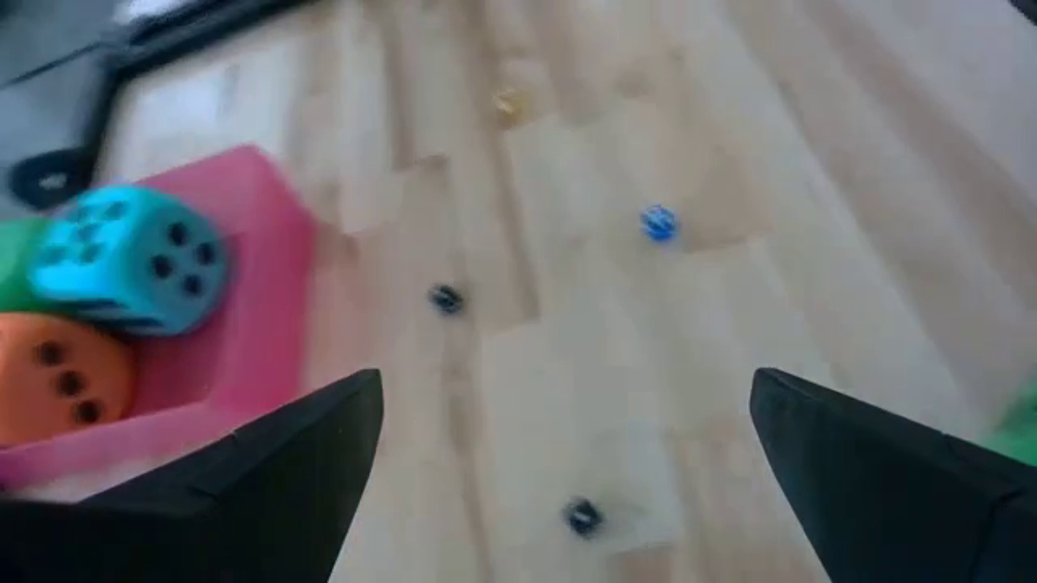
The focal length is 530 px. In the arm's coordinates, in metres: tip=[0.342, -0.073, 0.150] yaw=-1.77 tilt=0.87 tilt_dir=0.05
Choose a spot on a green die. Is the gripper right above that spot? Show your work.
Green die: at (20, 232)
Where the gripper would land: (641, 492)
Gap right in the picture ≈ -0.395 m
Gap up in the picture ≈ 0.171 m
Picture right, in the arm's axes = (cos(yaw), sin(yaw)) = (cos(-1.77), sin(-1.77)) = (-0.198, -0.980)
Picture up, in the arm's axes = (-sin(yaw), cos(yaw)) = (0.980, -0.198)
Move = gap right × picture right + gap up × picture up = -0.395 × (-0.198, -0.980) + 0.171 × (0.980, -0.198) = (0.246, 0.353) m
Target = tip + move = (0.342, -0.073) + (0.246, 0.353) = (0.588, 0.280) m
Distance to move = √(0.246² + 0.353²) = 0.430 m
Lined up (within 0.02 m)? 0.430 ≥ 0.02, so no
